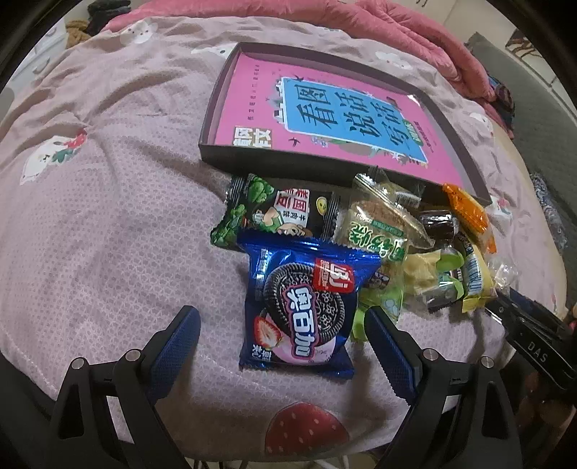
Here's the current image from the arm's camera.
[INFO] pixel (326, 410) depth from viewpoint: 0.106 m
[INFO] pixel (360, 165) vs pixel (286, 65) closest: pixel (360, 165)
[INFO] camera depth of pixel (315, 220): 0.124 m
[INFO] camera-nearest of pixel (257, 400) and pixel (295, 118): pixel (257, 400)
[INFO] direct distance pixel (326, 410)–pixel (286, 65): 0.366 m
[INFO] pixel (418, 232) z distance from camera: 0.120 m
